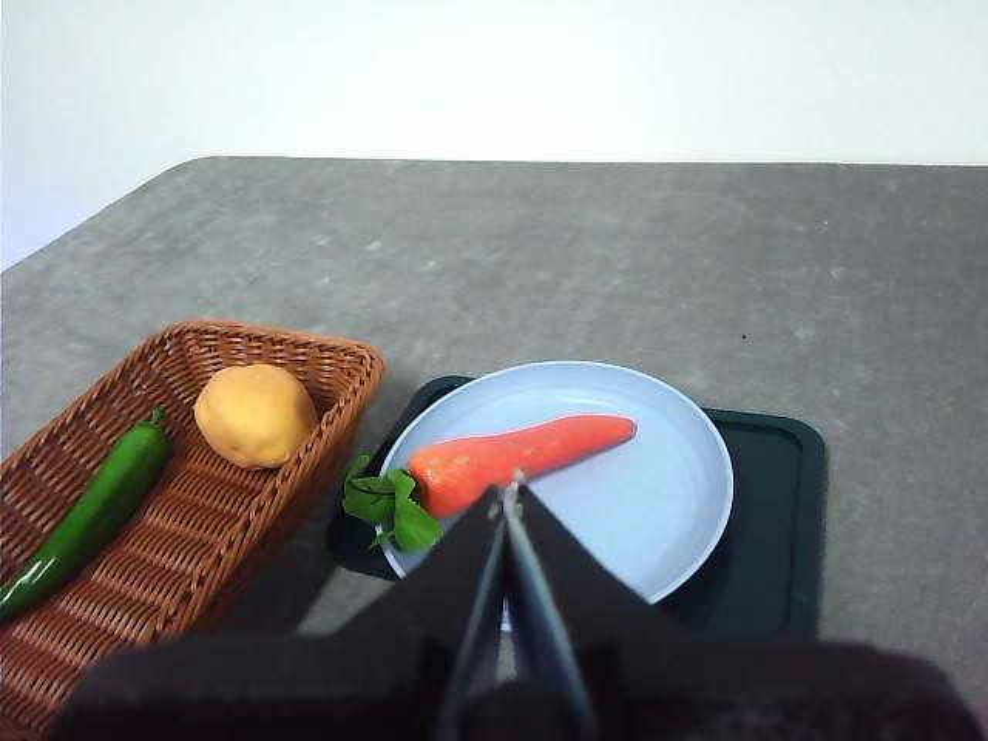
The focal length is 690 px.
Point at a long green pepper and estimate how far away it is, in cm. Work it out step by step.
Position in the image: (91, 514)
Opposite edges: (71, 510), (110, 540)
Apparent size = √((110 − 71)² + (540 − 510)²) = 49 px
Real size ≈ 2.9 cm
Depth = focal length × real size / apparent size = 690 × 2.9 / 49 = 40.8 cm
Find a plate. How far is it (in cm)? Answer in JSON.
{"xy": [649, 500], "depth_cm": 39.4}
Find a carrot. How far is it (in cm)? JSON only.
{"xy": [517, 454], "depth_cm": 40.0}
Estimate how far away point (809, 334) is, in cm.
49.3
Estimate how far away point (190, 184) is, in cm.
91.7
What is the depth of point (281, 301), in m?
0.65
